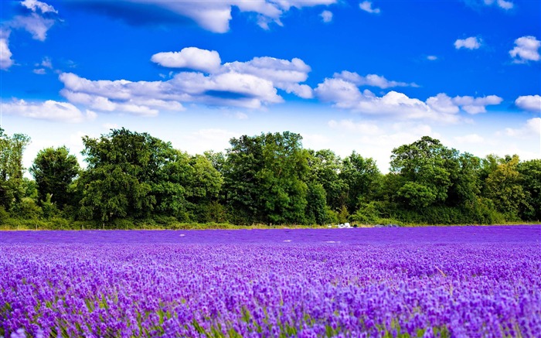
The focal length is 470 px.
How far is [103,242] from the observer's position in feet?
46.8

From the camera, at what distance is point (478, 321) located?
1.75 metres

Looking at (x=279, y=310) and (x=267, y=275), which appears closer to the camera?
(x=279, y=310)

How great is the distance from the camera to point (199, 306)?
2.32 m

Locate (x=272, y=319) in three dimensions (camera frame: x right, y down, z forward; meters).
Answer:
(0.01, 0.63, 1.94)

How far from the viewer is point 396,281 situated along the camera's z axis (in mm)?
3236

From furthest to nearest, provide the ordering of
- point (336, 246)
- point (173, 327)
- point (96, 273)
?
1. point (336, 246)
2. point (96, 273)
3. point (173, 327)

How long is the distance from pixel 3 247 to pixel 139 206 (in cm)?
2291

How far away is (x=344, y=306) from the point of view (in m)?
1.95

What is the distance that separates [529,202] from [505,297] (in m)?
47.0

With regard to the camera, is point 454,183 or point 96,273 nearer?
point 96,273

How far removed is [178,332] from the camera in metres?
2.10

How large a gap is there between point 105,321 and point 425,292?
5.73 feet

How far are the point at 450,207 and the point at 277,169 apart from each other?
15.0m

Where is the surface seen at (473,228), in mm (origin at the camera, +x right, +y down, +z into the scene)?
(12414, 3641, 28547)

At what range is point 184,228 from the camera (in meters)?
31.1

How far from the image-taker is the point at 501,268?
4.09 metres

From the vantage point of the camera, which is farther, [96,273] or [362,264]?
[362,264]

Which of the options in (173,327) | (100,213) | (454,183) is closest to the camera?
(173,327)

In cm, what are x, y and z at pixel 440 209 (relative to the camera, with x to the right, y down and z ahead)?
(1414, 340, 3872)

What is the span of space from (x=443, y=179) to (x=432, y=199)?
1931 mm

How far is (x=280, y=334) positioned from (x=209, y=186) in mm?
33367

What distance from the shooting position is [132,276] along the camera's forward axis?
3.45 m
